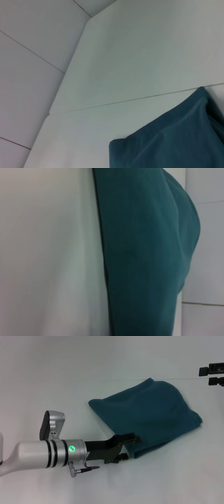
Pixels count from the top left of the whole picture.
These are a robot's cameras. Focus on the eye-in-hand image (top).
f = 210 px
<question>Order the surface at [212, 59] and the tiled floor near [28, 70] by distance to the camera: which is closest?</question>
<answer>the surface at [212, 59]</answer>
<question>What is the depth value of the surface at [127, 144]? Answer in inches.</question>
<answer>19.9 in</answer>
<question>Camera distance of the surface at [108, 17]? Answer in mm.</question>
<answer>1016 mm</answer>
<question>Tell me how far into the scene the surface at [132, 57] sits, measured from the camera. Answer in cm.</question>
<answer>68.3 cm</answer>
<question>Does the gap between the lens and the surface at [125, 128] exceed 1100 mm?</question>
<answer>no</answer>
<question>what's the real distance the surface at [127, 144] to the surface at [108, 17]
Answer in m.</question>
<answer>0.692 m</answer>
